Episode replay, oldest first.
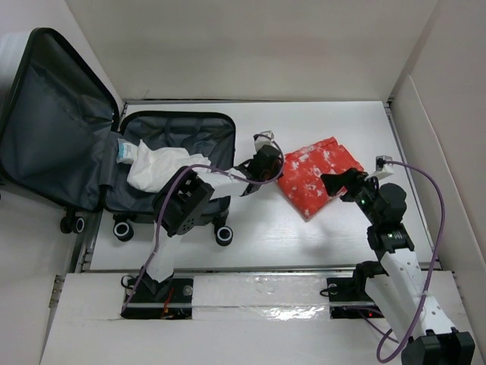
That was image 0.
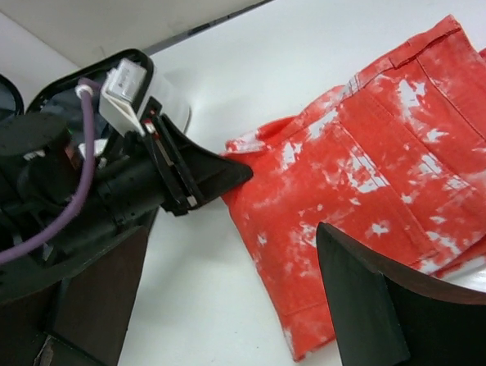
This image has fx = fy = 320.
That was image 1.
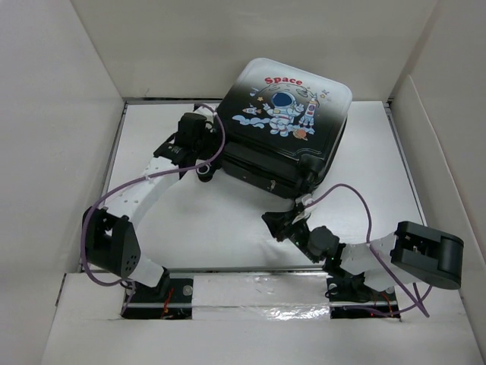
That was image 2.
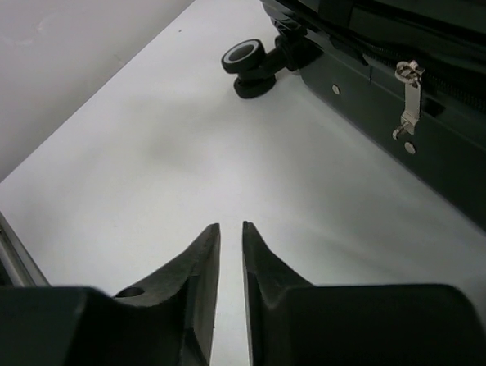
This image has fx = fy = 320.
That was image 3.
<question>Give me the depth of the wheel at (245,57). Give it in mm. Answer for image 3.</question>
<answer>About 356 millimetres from the camera.</answer>
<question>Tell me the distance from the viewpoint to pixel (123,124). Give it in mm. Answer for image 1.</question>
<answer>It's 317 millimetres away.</answer>
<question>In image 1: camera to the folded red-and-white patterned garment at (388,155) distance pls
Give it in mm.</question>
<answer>About 289 millimetres from the camera.</answer>
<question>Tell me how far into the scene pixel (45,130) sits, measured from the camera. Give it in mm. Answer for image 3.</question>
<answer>Approximately 612 millimetres.</answer>
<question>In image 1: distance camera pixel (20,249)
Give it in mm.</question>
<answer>Depth: 235 millimetres.</answer>
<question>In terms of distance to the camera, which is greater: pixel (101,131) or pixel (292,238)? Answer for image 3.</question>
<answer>The farther one is pixel (101,131).</answer>
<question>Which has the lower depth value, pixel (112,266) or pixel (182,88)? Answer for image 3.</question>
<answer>The closer one is pixel (112,266).</answer>
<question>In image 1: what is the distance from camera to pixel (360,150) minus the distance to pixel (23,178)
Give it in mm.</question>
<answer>by 81 millimetres</answer>
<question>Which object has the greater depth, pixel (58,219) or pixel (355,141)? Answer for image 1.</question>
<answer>Farther: pixel (355,141)</answer>
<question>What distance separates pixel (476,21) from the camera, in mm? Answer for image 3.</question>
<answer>Around 131 millimetres.</answer>
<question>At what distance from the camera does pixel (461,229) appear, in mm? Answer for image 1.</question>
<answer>Its depth is about 234 millimetres.</answer>
